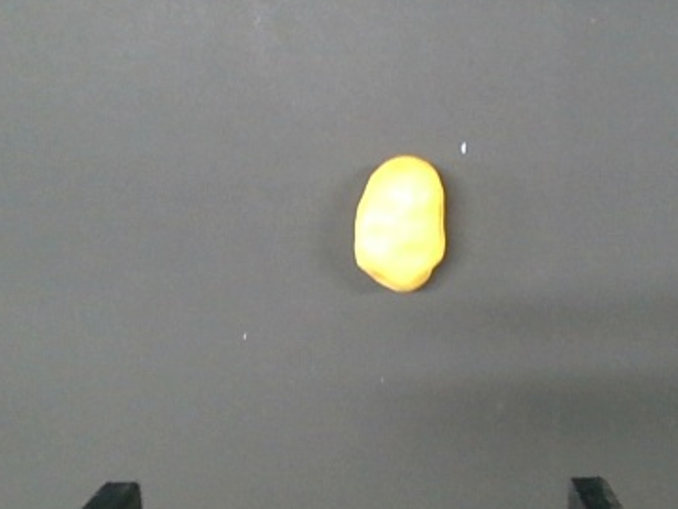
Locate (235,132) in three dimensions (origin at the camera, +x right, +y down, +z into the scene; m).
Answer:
(-0.074, -0.089, 0.540)

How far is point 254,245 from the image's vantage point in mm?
554

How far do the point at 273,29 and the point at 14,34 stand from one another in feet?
0.62

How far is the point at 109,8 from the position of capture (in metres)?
0.53

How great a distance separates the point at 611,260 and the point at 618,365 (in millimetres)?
82

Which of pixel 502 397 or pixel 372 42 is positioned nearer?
pixel 372 42

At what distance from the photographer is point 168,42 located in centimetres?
53.4

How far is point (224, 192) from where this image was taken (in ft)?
1.80

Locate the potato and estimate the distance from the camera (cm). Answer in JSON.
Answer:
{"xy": [402, 224], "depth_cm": 48.8}

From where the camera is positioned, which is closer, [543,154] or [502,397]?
[543,154]

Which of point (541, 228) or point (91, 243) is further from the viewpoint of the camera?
point (91, 243)

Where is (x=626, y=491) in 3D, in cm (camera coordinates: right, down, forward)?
(22.7, 18.7, 55.6)

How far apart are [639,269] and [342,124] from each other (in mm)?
244

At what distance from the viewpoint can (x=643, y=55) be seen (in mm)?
497

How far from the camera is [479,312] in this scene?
544 mm

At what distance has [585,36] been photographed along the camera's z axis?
0.50 metres

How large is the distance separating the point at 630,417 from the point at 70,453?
1.455 ft

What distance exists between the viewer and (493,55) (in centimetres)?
50.9
